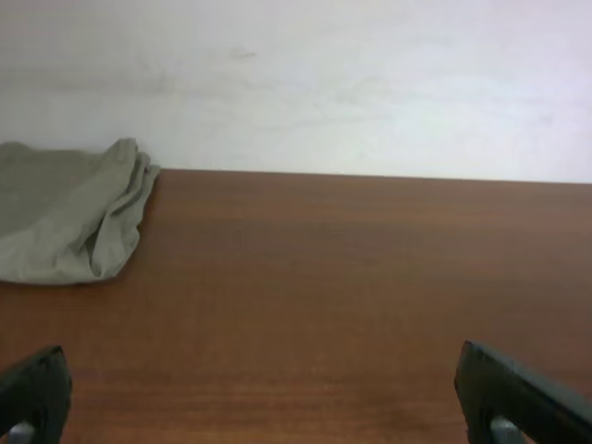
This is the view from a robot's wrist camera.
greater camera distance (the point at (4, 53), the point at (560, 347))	point at (4, 53)
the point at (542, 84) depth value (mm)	586
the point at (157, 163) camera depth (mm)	613
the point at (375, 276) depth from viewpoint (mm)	417
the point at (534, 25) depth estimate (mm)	546
